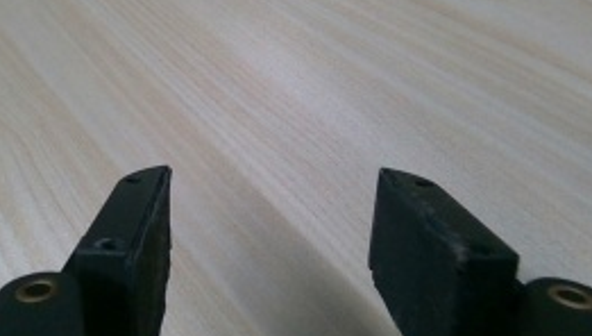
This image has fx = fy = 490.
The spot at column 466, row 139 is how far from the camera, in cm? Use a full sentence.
From the lens, the spot at column 466, row 139 is about 15.2 centimeters away.

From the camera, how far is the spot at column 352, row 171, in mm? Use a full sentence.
The spot at column 352, row 171 has a depth from the camera of 151 millimeters.

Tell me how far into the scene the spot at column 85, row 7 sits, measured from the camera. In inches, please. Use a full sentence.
Measured from the camera, the spot at column 85, row 7 is 7.7 inches away.

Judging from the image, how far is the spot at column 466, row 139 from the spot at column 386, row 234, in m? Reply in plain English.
Straight-line distance, the spot at column 466, row 139 to the spot at column 386, row 234: 0.070 meters.

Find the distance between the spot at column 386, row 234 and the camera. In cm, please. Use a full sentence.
Relative to the camera, the spot at column 386, row 234 sits at a depth of 9.4 centimeters.

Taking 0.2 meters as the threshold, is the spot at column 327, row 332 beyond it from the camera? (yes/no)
No.

